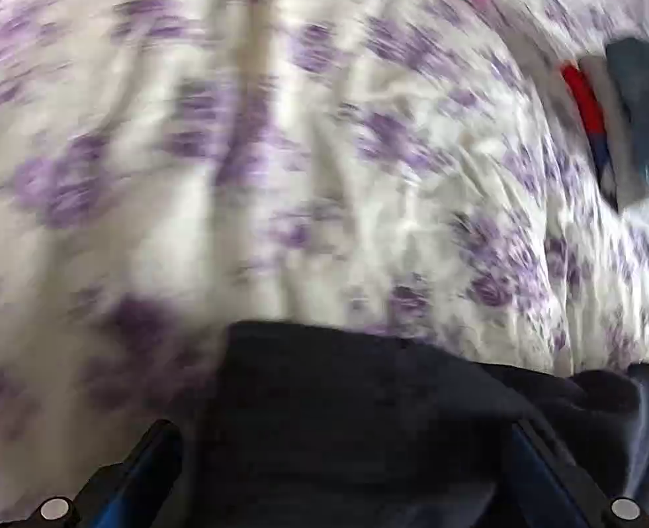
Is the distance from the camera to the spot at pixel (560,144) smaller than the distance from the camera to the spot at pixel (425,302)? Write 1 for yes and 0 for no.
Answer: 0
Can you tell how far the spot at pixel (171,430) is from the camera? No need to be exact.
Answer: 93 millimeters
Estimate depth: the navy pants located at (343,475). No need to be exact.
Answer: 82 millimeters
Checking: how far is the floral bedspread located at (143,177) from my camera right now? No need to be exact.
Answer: 134 millimeters
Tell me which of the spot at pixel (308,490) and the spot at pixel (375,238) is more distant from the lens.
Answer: the spot at pixel (375,238)
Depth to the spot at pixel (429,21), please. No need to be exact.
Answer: 267 millimeters
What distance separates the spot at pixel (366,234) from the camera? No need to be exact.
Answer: 168 millimeters
